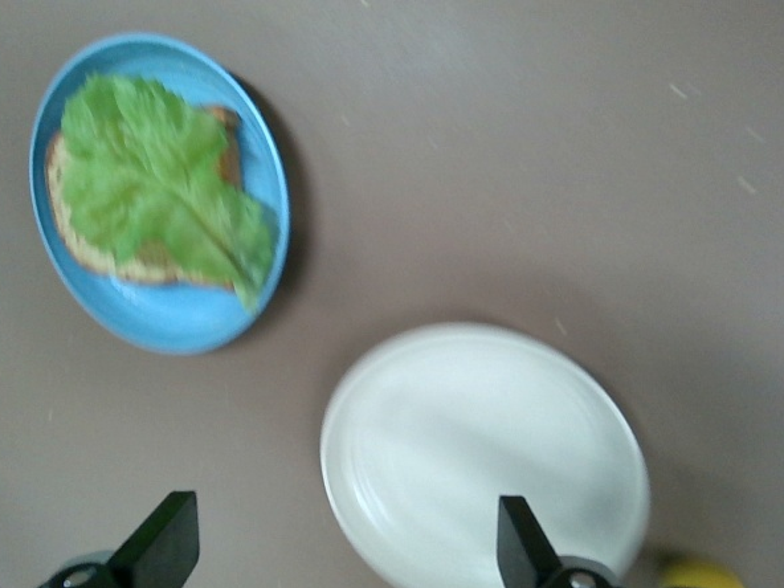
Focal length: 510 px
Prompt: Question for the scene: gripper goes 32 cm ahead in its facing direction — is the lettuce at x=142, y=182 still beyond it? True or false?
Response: False

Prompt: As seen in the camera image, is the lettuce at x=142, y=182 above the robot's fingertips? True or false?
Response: True.

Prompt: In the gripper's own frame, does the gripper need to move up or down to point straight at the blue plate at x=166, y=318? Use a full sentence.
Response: In the end effector's frame, pointing straight at the blue plate at x=166, y=318 requires the gripper to move up.

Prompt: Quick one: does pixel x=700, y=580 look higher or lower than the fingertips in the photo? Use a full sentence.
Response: Pixel x=700, y=580 is lower in the photo.

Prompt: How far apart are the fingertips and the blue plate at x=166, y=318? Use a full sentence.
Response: From the fingertips, the distance to the blue plate at x=166, y=318 comes to 24.3 cm.

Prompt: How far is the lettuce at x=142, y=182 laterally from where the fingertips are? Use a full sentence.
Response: The lateral shift required before the jaws line up with the lettuce at x=142, y=182 is 13.0 cm to the left.

